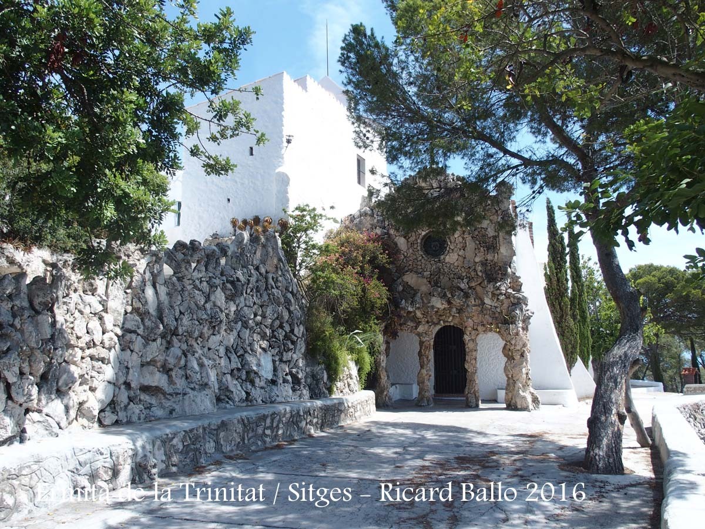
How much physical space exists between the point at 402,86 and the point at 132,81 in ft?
19.3

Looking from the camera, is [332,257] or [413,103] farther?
[332,257]

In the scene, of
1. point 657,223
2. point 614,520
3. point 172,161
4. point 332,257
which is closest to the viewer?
point 657,223

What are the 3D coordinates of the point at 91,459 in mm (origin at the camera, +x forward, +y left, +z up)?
(5285, 2563, -1917)

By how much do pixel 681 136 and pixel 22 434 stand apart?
6333 millimetres

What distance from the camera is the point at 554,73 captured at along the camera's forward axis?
7.24 m

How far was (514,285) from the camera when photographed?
14.6 m

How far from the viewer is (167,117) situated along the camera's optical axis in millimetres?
6305

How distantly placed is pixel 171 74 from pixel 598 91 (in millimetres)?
5702

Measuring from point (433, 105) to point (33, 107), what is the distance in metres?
6.74

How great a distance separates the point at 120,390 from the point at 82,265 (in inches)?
73.7

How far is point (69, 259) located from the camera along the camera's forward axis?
658cm

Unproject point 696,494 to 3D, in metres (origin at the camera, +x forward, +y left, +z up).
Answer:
(4.38, -2.80, -1.87)

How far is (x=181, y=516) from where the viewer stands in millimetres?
4898

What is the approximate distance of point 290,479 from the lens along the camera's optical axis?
6309 millimetres

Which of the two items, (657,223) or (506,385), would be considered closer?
(657,223)

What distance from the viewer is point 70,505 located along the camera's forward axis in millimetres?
4945

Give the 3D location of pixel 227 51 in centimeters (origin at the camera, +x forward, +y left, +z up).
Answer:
(645, 149, 255)

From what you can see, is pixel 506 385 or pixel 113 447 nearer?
pixel 113 447

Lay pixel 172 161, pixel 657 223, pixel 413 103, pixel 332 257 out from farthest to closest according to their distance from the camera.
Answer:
pixel 332 257, pixel 413 103, pixel 172 161, pixel 657 223

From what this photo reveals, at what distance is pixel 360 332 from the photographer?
1338 cm

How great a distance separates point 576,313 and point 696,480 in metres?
15.4

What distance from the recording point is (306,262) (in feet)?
43.8
